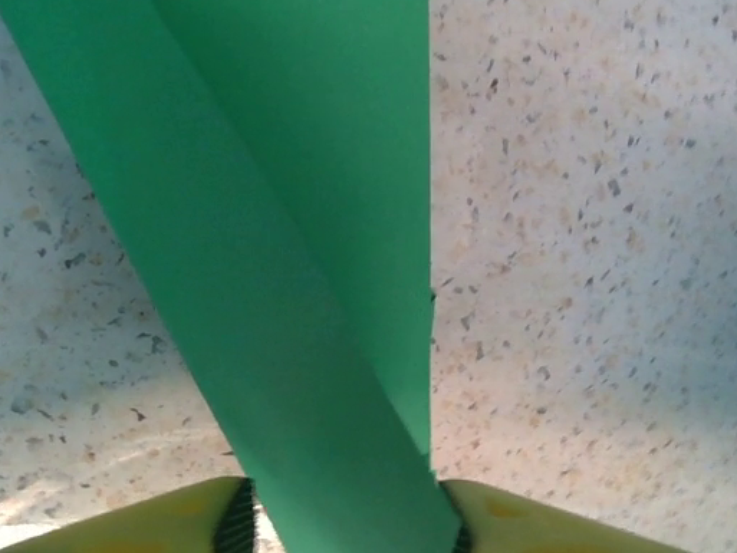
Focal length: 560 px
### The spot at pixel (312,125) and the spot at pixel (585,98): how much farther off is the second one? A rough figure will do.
3 cm

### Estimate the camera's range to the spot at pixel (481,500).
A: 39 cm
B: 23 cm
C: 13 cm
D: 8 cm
D

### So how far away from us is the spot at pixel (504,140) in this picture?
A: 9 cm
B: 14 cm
B

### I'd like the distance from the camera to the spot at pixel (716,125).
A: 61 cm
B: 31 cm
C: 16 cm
C

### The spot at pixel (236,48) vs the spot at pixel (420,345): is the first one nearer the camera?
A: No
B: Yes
B

